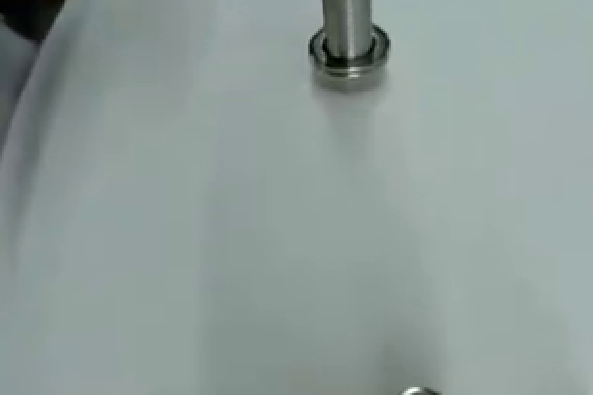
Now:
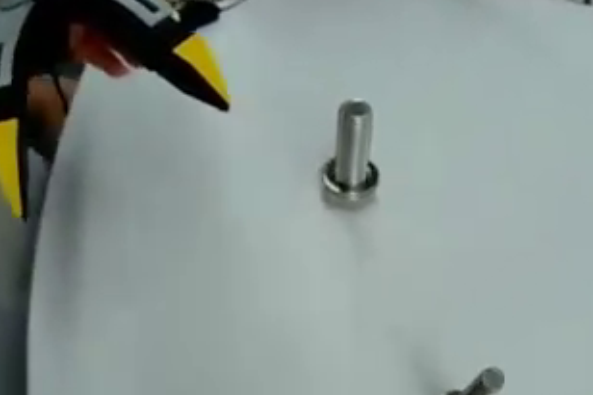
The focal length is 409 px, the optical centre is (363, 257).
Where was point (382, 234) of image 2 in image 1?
[384, 131]
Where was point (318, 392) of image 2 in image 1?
[248, 345]
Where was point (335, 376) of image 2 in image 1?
[274, 328]
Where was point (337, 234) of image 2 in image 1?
[329, 124]
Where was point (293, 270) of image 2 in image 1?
[253, 173]
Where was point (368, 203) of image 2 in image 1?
[373, 83]
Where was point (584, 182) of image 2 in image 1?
out of view
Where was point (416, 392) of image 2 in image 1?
[380, 370]
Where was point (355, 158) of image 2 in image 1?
[350, 20]
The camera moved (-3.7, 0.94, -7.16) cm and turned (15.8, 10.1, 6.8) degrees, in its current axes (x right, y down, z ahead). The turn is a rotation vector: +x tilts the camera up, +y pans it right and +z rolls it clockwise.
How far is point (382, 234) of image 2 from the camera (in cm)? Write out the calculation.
In image 1: (384, 131)
Lens distortion: small
With the camera's turn undone = (384, 131) rotated by (-15.8, -10.1, -6.8) degrees = (304, 250)
Shift in x = 304 − 382 = -78 px
Pixels from centre = 304 − 363 = -59 px
Depth = (focal length × move right − pixels from centre × move ahead) ÷ shift = (409 × (-3.7) − (-59) × (-7.16)) ÷ (-78) = (-1513.3 − 422.44) ÷ (-78) = -1935.74 ÷ (-78) = 24.8 cm
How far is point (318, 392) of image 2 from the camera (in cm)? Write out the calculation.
In image 1: (248, 345)
Lens distortion: small
With the camera's turn undone = (248, 345) rotated by (-15.8, -10.1, -6.8) degrees = (167, 507)
Shift in x = 167 − 318 = -151 px
Pixels from centre = 167 − 363 = -196 px
Depth = (focal length × move right − pixels from centre × move ahead) ÷ shift = (409 × (-3.7) − (-196) × (-7.16)) ÷ (-151) = (-1513.3 − 1403.36) ÷ (-151) = -2916.66 ÷ (-151) = 19.3 cm
